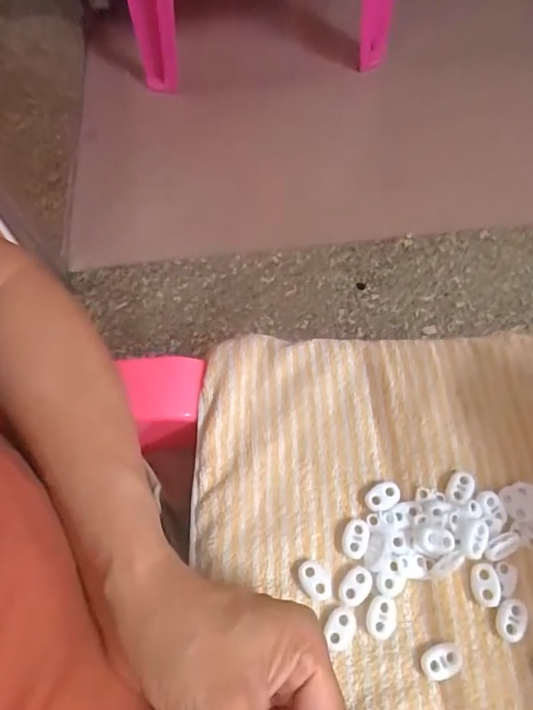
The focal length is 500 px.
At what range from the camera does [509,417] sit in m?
0.331

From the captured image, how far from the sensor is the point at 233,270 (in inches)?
38.74

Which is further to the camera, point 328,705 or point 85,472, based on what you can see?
point 85,472

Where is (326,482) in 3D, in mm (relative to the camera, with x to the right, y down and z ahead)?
(38, 81, 318)

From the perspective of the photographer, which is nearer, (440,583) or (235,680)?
(235,680)

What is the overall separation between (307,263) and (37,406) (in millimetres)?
772

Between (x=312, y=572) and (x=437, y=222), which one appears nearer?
(x=312, y=572)

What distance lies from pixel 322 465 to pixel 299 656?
0.390 feet

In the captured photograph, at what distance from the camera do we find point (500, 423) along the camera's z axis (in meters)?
0.330

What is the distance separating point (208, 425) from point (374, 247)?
79.1cm

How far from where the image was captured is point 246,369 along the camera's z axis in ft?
1.156

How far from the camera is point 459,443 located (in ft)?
1.070

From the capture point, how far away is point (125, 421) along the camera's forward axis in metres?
0.282

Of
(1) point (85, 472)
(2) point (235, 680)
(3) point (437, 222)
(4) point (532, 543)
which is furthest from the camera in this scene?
(3) point (437, 222)

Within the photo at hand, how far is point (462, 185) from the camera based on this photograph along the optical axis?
1.406 meters

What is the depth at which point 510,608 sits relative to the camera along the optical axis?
0.279 m

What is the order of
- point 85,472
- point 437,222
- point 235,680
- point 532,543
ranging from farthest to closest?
point 437,222
point 532,543
point 85,472
point 235,680

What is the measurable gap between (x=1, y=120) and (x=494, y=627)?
1315 millimetres

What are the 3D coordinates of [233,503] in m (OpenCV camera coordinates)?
(-0.020, 0.092, 0.309)

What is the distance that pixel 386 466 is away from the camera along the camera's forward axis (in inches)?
12.64

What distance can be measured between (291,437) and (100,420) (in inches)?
4.79

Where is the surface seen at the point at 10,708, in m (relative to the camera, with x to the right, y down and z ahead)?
(-0.106, 0.147, 0.207)

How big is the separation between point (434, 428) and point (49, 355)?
246 mm
